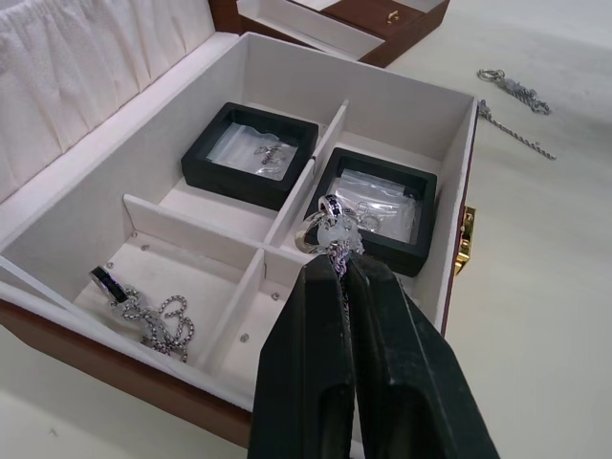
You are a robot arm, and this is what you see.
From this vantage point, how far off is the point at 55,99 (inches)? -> 6.6 inches
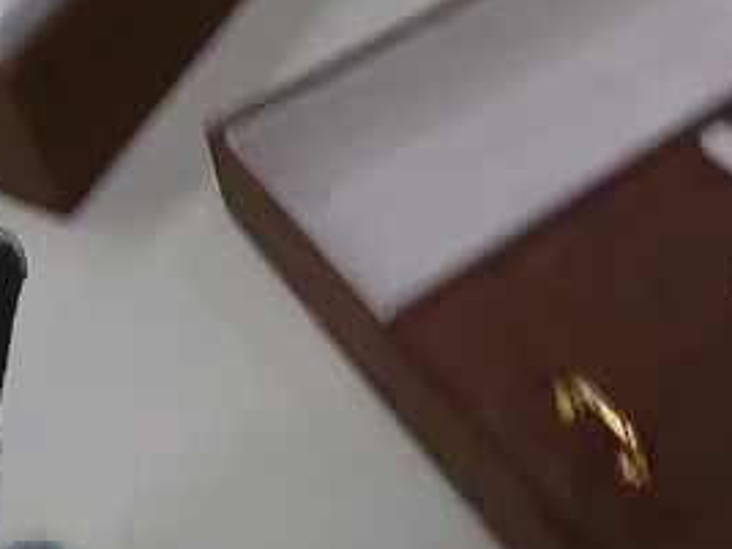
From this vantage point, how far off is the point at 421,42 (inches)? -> 9.7 inches
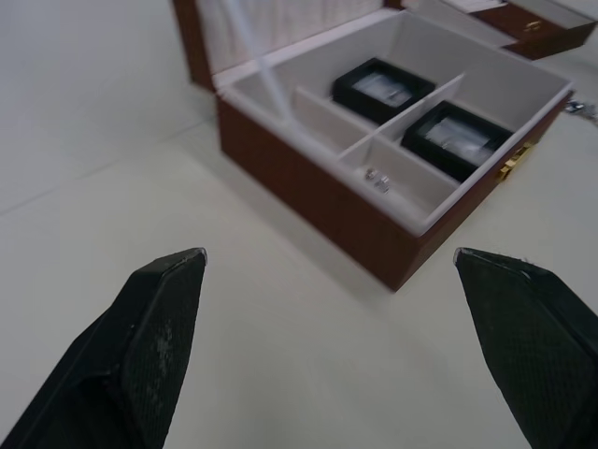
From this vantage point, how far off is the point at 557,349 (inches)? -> 2.5 inches
